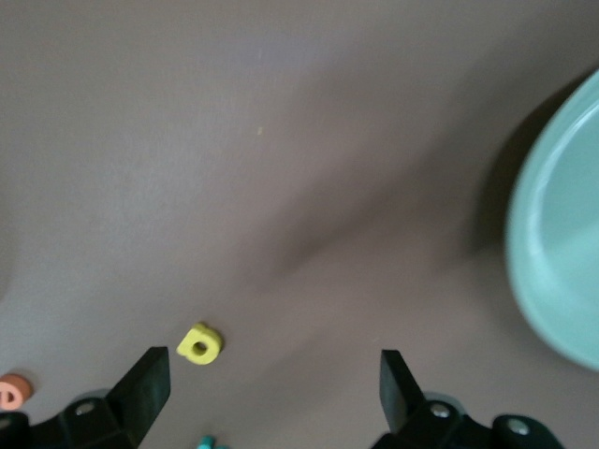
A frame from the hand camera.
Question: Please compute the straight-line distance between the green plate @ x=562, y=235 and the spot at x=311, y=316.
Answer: ~154 mm

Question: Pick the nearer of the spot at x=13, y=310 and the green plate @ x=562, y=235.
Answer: The green plate @ x=562, y=235, by the look of it.

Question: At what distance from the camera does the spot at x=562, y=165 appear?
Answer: Roughly 190 mm.

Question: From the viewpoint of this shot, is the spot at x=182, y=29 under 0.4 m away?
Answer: yep

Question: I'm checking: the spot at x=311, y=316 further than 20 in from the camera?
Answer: nope

